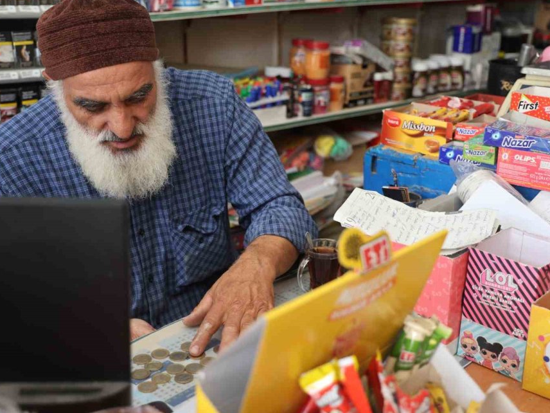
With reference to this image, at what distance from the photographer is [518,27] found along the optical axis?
4.08m

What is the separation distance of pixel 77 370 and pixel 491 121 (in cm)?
175

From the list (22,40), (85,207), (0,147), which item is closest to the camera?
(85,207)

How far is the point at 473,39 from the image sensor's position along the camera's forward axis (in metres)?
3.57

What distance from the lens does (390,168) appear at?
2059mm

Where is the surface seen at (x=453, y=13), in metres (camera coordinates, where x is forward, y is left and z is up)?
(4.28, -1.26, 1.36)

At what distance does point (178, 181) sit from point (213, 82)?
332 millimetres

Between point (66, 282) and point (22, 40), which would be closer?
point (66, 282)

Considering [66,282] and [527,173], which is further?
[527,173]

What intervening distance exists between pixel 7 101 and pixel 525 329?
1915mm

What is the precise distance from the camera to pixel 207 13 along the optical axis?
246 cm

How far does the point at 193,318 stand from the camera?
1.26 metres

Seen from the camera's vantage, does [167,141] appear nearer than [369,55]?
Yes

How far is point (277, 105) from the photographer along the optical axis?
116 inches

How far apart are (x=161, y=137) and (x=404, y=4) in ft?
9.29

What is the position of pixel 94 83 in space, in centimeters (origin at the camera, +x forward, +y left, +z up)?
(146, 44, 30)

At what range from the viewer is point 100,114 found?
1.50 metres

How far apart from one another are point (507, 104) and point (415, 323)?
1370 millimetres

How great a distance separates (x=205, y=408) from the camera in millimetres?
721

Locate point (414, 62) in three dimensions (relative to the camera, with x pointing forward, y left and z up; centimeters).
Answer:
(341, -79, 81)

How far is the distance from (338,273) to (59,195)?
86 centimetres

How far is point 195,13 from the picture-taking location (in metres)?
2.42

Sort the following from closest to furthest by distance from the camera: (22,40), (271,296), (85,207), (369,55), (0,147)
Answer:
(85,207), (271,296), (0,147), (22,40), (369,55)
